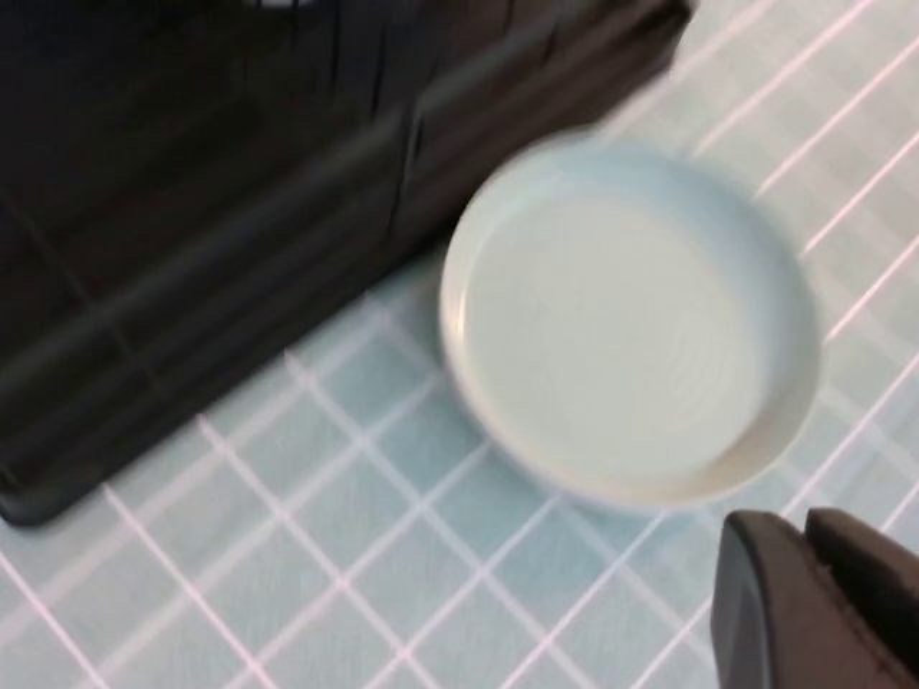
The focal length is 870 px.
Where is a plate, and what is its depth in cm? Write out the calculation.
Position in the image: (632, 323)
Edges: (445, 261), (813, 396)
Size in the image = sqrt((813 - 445)^2 + (396 - 261)^2) = 392 px
Actual size ≈ 18.4 cm
Depth = focal length * actual size / size in the image = 870 * 18.4 / 392 = 40.8 cm
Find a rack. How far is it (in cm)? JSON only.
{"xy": [188, 216], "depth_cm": 42.3}
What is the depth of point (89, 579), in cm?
36.7
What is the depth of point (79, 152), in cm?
42.7
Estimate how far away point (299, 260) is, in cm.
38.5
